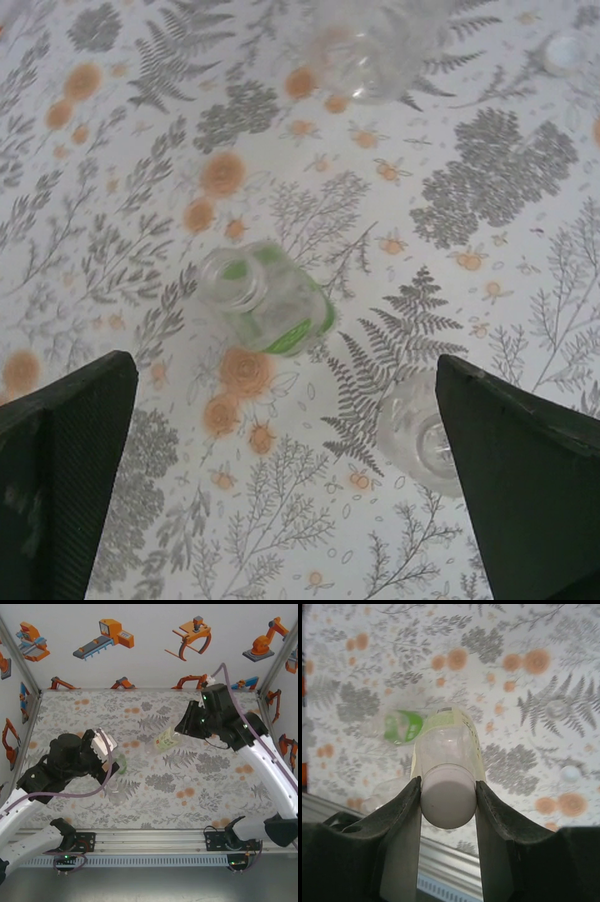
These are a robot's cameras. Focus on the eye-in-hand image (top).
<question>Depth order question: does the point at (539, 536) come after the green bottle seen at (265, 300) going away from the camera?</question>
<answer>no</answer>
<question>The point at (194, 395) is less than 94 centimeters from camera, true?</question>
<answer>yes</answer>
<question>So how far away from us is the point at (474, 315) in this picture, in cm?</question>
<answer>36.7 centimeters</answer>
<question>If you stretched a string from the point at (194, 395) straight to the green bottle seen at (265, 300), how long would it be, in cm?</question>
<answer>17.4 centimeters</answer>
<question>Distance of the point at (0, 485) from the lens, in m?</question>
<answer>0.078 meters</answer>
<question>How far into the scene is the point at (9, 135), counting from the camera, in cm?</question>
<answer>49.4 centimeters</answer>
